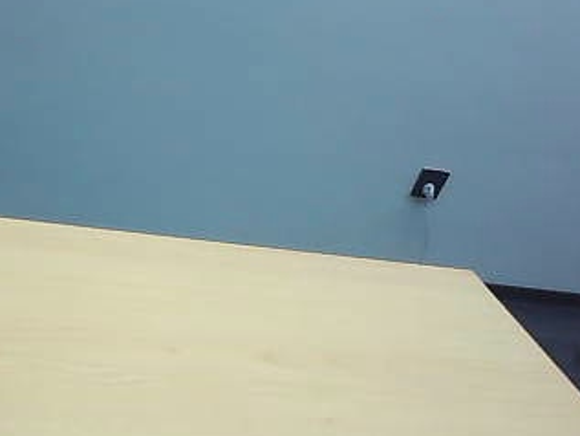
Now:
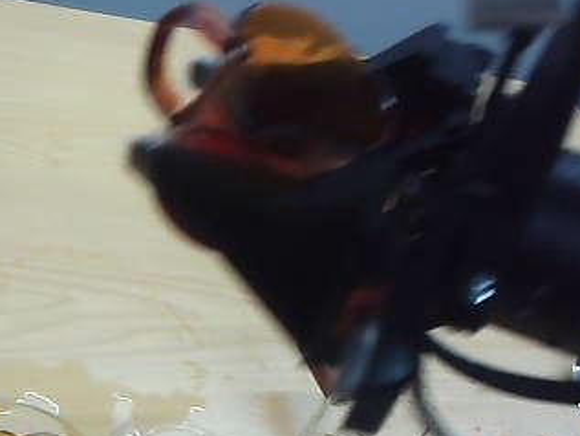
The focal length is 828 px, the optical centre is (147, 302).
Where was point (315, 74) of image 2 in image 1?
moved
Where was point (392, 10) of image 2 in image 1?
[313, 195]
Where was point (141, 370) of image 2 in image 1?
out of view
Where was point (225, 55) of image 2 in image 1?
moved
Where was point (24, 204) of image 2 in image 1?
out of view
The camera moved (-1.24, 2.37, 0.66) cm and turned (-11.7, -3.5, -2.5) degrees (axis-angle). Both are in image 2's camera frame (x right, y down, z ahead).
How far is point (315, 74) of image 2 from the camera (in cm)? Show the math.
In image 1: it moved, so can't triangulate
Estimated depth ≈ 26.0 cm
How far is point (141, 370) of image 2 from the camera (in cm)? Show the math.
In image 1: out of view, so can't triangulate
Estimated depth ≈ 52.2 cm
